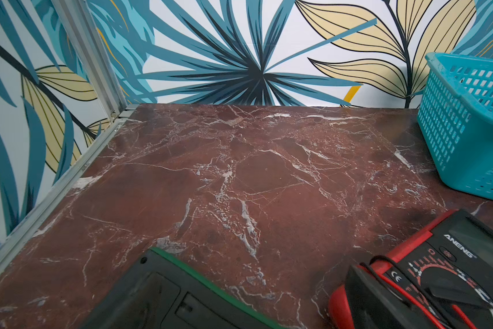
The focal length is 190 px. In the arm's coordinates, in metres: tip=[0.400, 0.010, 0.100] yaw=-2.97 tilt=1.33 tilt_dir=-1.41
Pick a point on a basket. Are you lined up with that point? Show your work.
Basket: at (473, 117)
Spot straight below the gripper: (248, 311)
Offset right in the picture ≈ 0.236 m
Offset up in the picture ≈ 0.150 m
Picture right, in the arm's axes = (cos(yaw), sin(yaw)) = (cos(-2.97), sin(-2.97)) = (-0.985, -0.171)
Picture up, in the arm's axes = (-sin(yaw), cos(yaw)) = (0.171, -0.985)
Move = offset right × picture right + offset up × picture up = 0.236 × (-0.985, -0.171) + 0.150 × (0.171, -0.985) = (-0.207, -0.188) m
Target = tip + move = (0.400, 0.010) + (-0.207, -0.188) = (0.193, -0.178) m
Distance to move = √((-0.207)² + (-0.188)²) = 0.280 m
Lined up (within 0.02 m)? 0.280 ≥ 0.02, so no
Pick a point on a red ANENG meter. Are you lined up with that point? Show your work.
Red ANENG meter: at (448, 287)
Spot straight below the gripper: (248, 311)
Offset right in the picture ≈ 0.151 m
Offset up in the picture ≈ 0.015 m
Picture right, in the arm's axes = (cos(yaw), sin(yaw)) = (cos(-2.97), sin(-2.97)) = (-0.985, -0.171)
Picture up, in the arm's axes = (-sin(yaw), cos(yaw)) = (0.171, -0.985)
Move = offset right × picture right + offset up × picture up = 0.151 × (-0.985, -0.171) + 0.015 × (0.171, -0.985) = (-0.146, -0.041) m
Target = tip + move = (0.400, 0.010) + (-0.146, -0.041) = (0.254, -0.031) m
Distance to move = √((-0.146)² + (-0.041)²) = 0.152 m
Lined up (within 0.02 m)? 0.152 ≥ 0.02, so no
